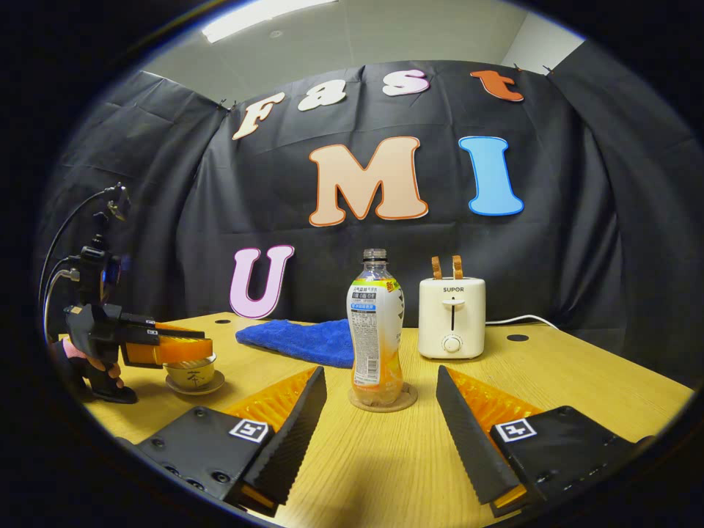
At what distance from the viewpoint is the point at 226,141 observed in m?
0.990

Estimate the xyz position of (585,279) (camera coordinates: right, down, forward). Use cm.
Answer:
(64.6, 4.5, 41.4)

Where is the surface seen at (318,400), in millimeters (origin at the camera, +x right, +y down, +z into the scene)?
(-23, 90, 116)

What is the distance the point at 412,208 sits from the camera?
0.653 meters

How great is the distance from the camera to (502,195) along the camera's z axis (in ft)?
1.765

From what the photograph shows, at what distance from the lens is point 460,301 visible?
1.160 ft

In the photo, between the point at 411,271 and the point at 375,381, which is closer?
the point at 375,381

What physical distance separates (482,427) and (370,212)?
0.690 metres

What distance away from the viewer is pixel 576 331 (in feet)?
1.413

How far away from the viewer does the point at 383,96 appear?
0.710 m

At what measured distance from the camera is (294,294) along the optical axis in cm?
80.6

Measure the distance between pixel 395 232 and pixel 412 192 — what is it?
0.478 feet

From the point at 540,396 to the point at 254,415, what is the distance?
1.053ft

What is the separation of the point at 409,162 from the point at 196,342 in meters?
0.731

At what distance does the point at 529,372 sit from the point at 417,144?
753 millimetres

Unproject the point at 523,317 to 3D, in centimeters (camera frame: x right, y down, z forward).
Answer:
(48.1, 17.1, 52.2)

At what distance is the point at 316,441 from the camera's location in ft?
0.567

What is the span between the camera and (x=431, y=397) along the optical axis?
251 mm

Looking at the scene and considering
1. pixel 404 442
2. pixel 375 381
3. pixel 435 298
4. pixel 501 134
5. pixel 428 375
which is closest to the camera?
pixel 404 442

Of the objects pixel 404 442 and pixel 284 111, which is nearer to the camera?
pixel 404 442

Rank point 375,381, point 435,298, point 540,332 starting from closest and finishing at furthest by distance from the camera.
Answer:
1. point 375,381
2. point 435,298
3. point 540,332

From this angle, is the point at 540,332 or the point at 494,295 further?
the point at 494,295

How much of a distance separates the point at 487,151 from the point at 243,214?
0.925m
